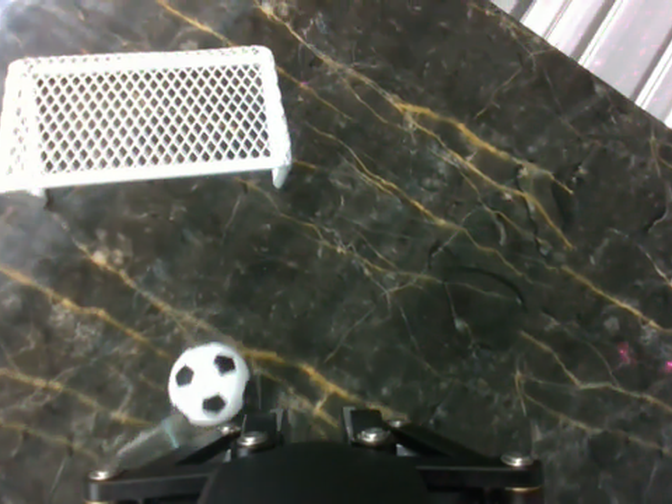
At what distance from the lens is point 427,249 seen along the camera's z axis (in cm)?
32.2

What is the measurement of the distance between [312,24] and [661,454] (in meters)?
0.287

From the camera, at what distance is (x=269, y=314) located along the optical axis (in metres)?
0.308

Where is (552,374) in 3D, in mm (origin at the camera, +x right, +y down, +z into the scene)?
(111, 63, 329)

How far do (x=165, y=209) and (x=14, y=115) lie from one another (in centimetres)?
7.6

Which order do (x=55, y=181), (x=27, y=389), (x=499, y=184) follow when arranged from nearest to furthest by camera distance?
(x=55, y=181) → (x=27, y=389) → (x=499, y=184)

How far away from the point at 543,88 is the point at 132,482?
293 mm

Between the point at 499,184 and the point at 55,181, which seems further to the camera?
the point at 499,184

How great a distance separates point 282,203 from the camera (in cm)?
31.1

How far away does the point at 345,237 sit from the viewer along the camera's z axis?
12.40 inches

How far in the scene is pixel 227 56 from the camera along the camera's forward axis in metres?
0.305

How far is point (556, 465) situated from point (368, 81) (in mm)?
218

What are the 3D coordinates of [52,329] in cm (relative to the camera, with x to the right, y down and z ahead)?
(-13.1, 3.6, 29.1)

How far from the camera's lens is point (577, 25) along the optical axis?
0.342 metres

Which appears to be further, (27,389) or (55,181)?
(27,389)

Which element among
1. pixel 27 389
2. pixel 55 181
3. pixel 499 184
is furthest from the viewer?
pixel 499 184

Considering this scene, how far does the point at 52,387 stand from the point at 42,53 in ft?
0.510

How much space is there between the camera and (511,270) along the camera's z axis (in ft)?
1.076

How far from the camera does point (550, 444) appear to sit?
328 millimetres

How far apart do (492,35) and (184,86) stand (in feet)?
0.526

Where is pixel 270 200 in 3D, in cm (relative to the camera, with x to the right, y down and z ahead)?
(-3.2, -2.5, 31.0)

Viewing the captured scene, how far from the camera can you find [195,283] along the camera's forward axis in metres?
0.303
